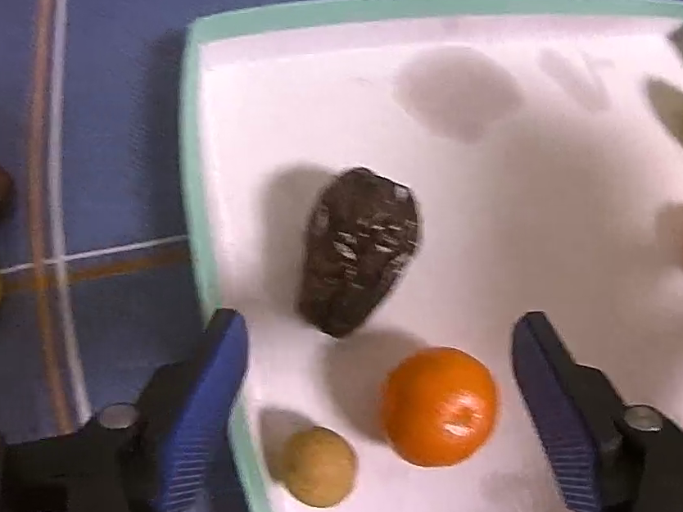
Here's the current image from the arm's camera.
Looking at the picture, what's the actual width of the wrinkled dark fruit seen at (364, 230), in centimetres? about 3 centimetres
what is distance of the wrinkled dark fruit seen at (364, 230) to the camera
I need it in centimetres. about 16 centimetres
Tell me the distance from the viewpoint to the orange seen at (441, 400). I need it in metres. about 0.14 metres
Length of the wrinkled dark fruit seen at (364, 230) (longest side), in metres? about 0.05 metres
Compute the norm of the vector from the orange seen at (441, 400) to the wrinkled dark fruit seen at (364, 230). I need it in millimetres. about 57 millimetres
